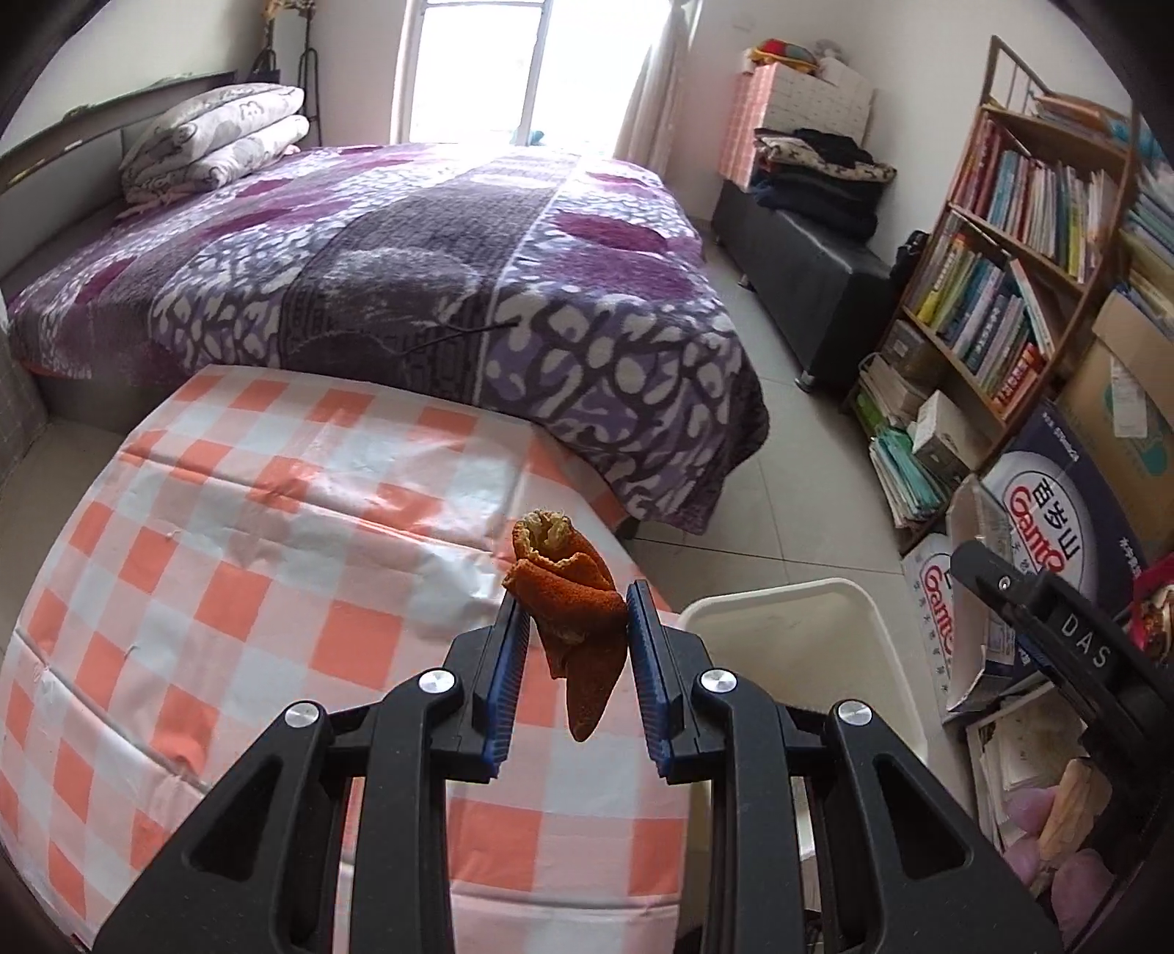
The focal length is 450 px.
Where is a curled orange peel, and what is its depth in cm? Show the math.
Position in the image: (569, 609)
Edges: (538, 635), (623, 596)
Apparent size = √((623 - 538)² + (635 - 596)²) = 94 px
Real size ≈ 2.3 cm
Depth = focal length × real size / apparent size = 450 × 2.3 / 94 = 11.0 cm
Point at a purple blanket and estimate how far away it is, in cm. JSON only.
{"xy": [412, 265], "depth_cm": 45.4}
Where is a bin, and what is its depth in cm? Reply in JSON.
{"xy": [795, 642], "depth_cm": 42.7}
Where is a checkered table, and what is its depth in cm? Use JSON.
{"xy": [219, 587], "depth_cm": 26.1}
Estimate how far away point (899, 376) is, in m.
0.85
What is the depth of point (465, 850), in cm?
19.4
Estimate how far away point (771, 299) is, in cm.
130.6
